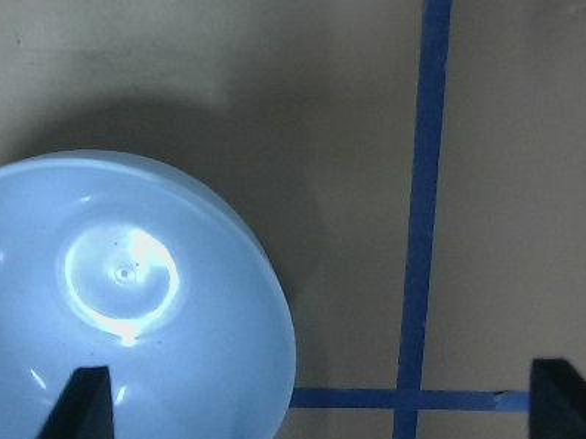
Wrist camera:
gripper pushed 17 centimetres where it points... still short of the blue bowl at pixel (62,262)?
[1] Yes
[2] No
2
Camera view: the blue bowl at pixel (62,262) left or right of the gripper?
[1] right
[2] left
2
